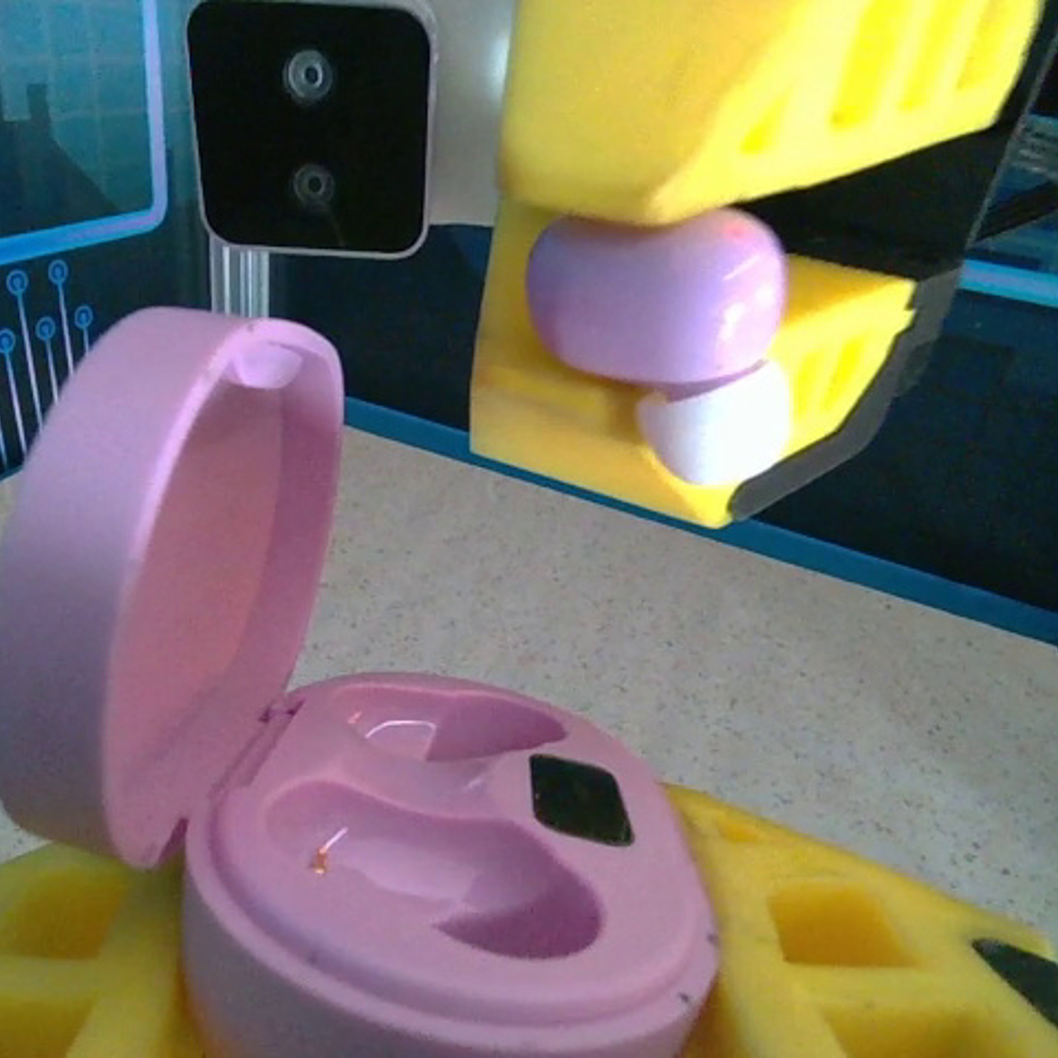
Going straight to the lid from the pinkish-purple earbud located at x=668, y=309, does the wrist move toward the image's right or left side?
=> left
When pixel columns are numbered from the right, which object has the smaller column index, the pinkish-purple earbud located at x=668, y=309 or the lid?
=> the pinkish-purple earbud
